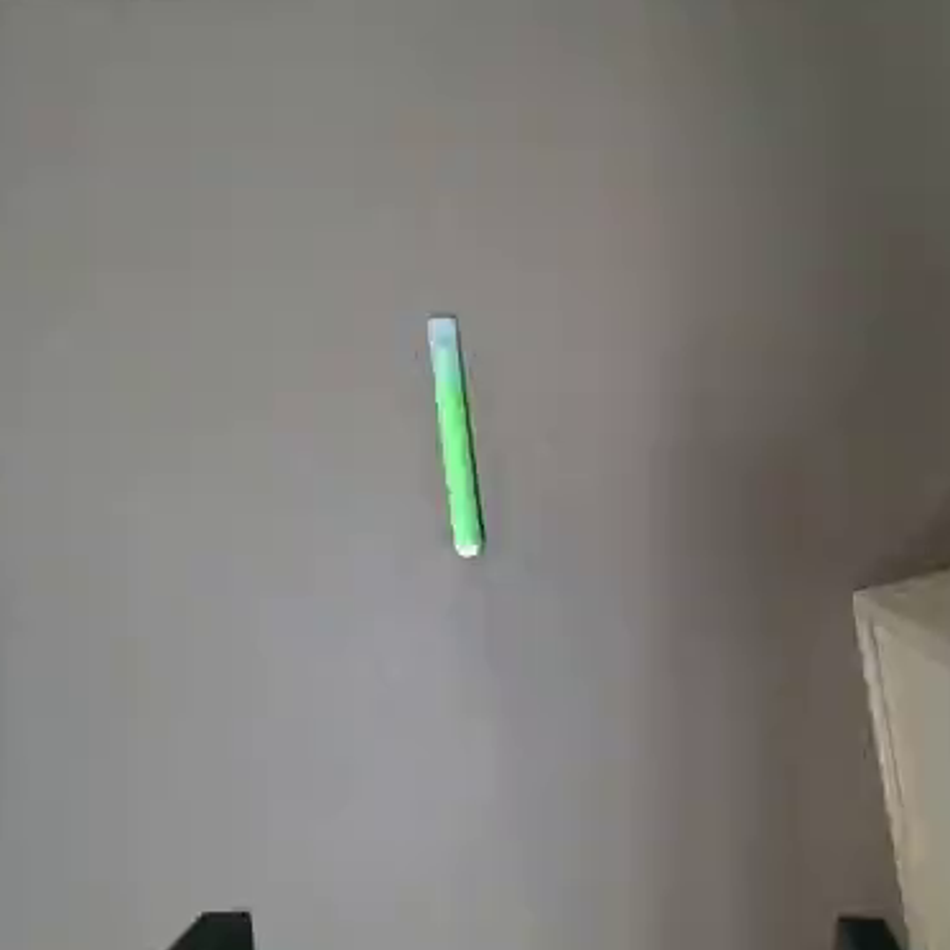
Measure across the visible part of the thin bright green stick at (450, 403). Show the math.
True size ≈ 13.5 cm
Endpoints: (440, 316), (470, 556)
Apparent size = √((470 − 440)² + (556 − 316)²) = 242 px
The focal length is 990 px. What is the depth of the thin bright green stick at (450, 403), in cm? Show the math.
Depth = focal length × true size / apparent size = 990 × 13.5 / 242 = 55.2 cm
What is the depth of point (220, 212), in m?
0.542
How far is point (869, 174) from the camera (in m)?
0.541
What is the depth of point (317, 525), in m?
0.567
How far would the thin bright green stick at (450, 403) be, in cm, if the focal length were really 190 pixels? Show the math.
Depth = focal length × true size / apparent size = 190 × 13.5 / 242 = 10.6 cm
